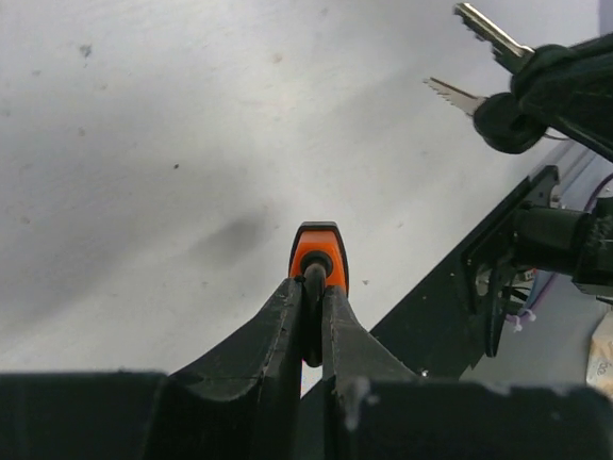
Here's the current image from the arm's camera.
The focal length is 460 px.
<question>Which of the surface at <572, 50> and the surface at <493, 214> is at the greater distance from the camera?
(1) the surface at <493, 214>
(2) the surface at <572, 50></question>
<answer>(1)</answer>
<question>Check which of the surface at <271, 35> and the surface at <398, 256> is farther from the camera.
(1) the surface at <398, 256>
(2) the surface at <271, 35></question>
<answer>(1)</answer>
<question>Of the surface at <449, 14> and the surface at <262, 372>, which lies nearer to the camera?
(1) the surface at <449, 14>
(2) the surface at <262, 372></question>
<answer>(2)</answer>
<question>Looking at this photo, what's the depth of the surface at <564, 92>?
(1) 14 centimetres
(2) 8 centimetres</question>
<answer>(1)</answer>
